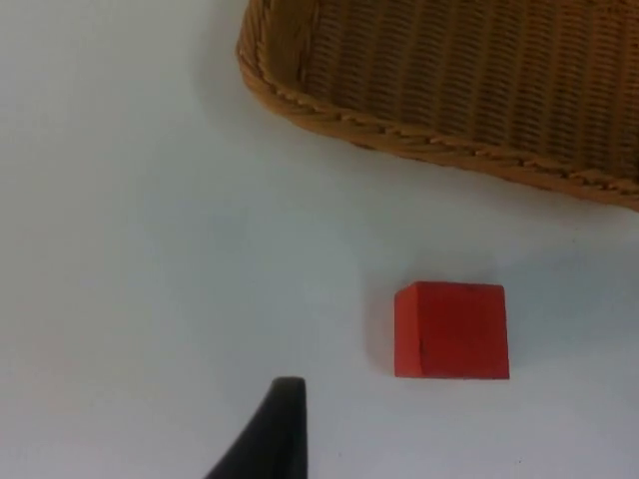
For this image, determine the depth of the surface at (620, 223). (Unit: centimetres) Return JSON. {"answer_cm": 39.6}
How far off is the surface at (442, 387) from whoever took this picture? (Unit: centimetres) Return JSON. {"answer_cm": 35.5}
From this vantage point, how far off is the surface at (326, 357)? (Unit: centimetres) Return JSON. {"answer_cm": 35.0}
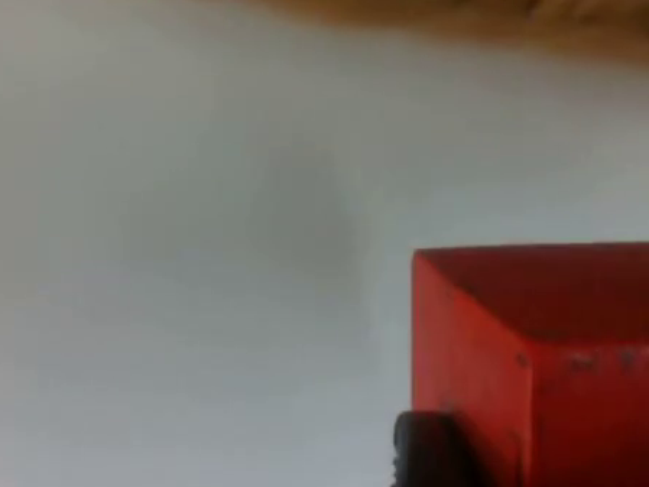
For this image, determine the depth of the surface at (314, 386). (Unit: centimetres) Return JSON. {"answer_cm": 23.2}
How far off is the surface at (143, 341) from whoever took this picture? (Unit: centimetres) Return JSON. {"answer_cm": 22.4}
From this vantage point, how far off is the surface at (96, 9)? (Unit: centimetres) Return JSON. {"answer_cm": 22.0}
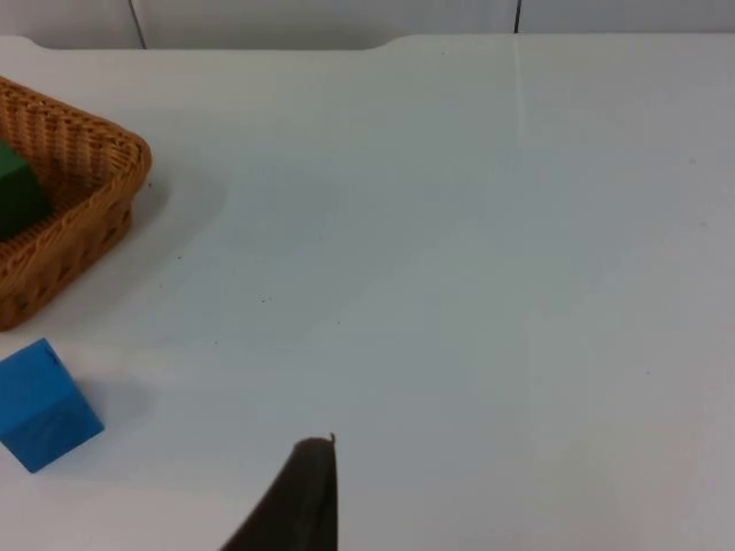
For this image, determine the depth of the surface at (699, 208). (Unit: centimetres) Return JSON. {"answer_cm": 54.9}
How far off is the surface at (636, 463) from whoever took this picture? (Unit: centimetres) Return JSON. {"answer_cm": 41.4}
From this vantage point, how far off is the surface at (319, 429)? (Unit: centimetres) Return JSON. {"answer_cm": 43.8}
